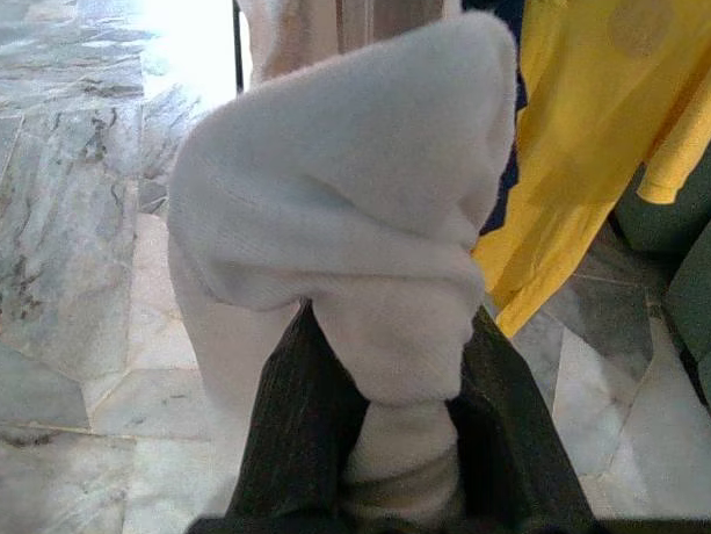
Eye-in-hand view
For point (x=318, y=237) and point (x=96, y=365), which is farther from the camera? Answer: Point (x=96, y=365), I'd say.
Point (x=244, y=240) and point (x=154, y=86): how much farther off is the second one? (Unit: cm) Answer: That's about 130.2 centimeters.
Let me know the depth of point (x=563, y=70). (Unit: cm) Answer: Depth: 48.3 centimeters.
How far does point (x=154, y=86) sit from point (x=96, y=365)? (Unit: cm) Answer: It's about 90.4 centimeters.
